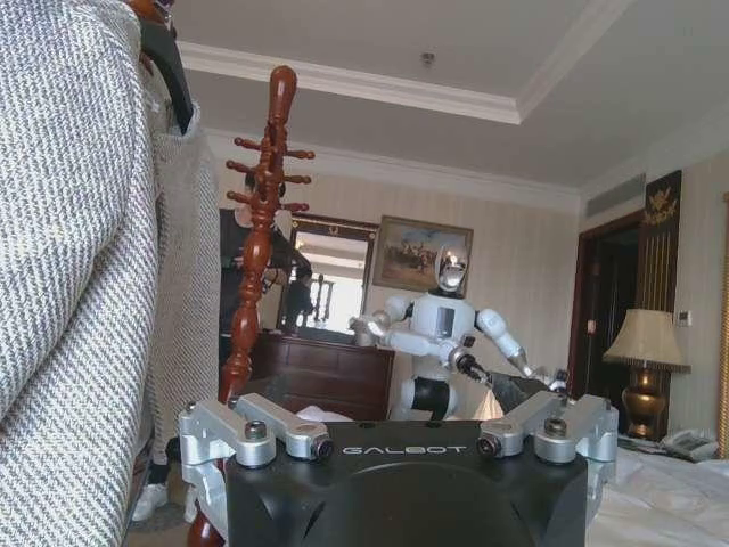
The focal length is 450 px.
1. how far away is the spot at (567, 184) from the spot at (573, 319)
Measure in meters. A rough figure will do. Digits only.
1.2
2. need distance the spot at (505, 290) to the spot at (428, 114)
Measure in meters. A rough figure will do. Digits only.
1.7
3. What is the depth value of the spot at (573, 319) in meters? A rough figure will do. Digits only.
3.9
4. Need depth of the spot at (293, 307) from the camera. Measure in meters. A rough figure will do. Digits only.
3.7
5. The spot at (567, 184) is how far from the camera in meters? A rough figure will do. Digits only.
3.9
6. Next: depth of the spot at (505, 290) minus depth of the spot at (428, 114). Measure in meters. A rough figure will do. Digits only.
0.8
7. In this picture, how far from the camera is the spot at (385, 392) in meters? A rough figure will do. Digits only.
3.3
